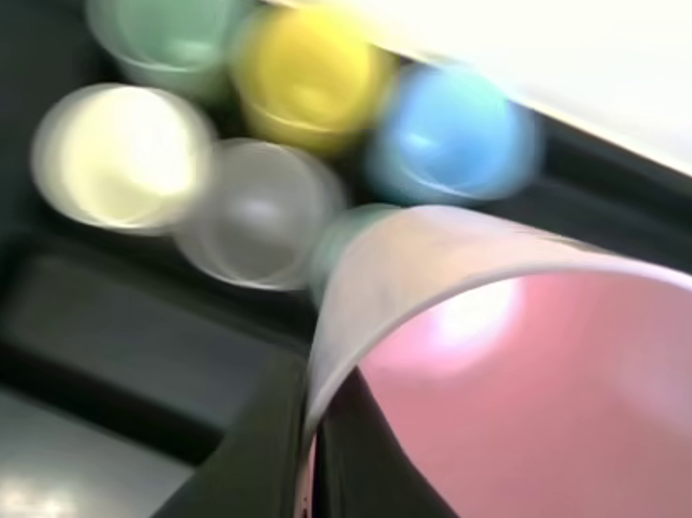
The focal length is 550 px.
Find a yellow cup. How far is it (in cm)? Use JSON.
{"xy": [314, 71], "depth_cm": 30.8}
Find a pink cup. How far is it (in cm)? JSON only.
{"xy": [592, 391], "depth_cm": 11.7}
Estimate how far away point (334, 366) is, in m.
0.081
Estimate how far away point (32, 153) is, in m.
0.359
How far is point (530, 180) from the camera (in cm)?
36.5
